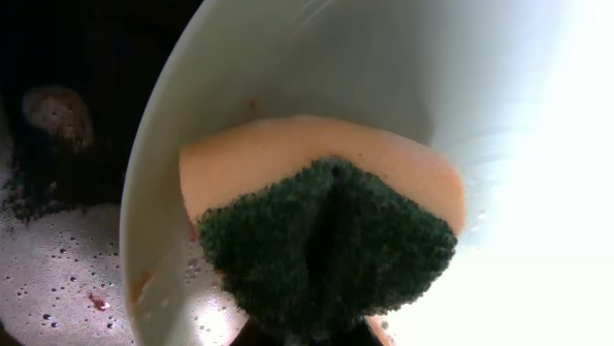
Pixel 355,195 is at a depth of 2.6 in.
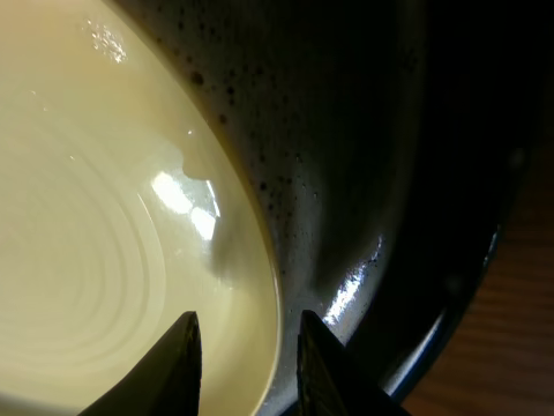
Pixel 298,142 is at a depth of 3.4 in.
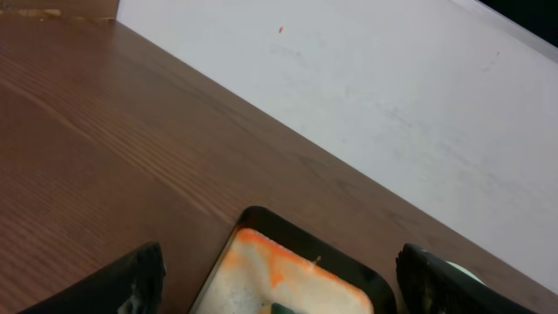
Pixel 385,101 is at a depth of 21.5 in.
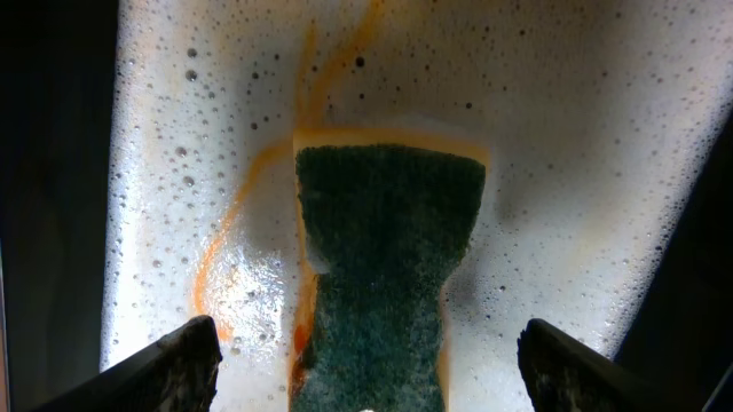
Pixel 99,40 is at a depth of 4.2 in.
